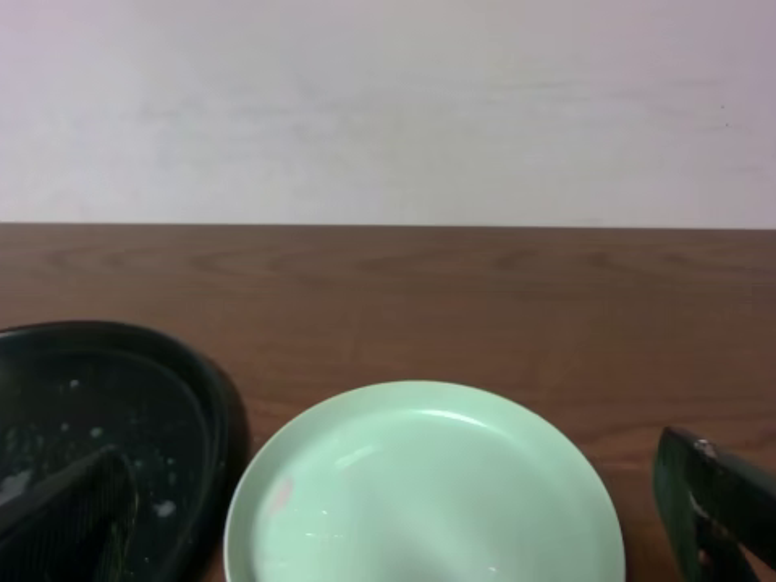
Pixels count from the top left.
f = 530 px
What side-to-side motion aligns the claw with the plate at <417, 484>? Report lengths in m. No need to be exact.
=> 0.02 m right
How far is it, along the gripper's heading, from the fingertips to the plate at <417, 484>? Report lengths in m. No need to be exact.
=> ~0.15 m
